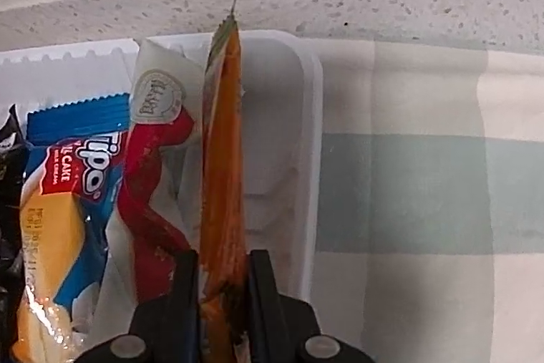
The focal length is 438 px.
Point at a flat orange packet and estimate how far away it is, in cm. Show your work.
Location: (223, 171)
Edge pixels: (198, 244), (246, 244)
Size in pixels = 246 - 198 = 48 px
True size ≈ 1.1 cm
Depth = focal length * true size / size in pixels = 438 * 1.1 / 48 = 10.0 cm
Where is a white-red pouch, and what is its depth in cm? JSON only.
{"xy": [155, 171], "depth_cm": 15.2}
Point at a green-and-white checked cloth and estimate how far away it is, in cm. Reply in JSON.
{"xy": [541, 214], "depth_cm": 14.8}
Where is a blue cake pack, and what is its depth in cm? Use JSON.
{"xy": [66, 214], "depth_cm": 15.4}
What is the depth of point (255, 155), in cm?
18.8
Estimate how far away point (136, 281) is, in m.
0.14
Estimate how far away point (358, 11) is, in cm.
17.3
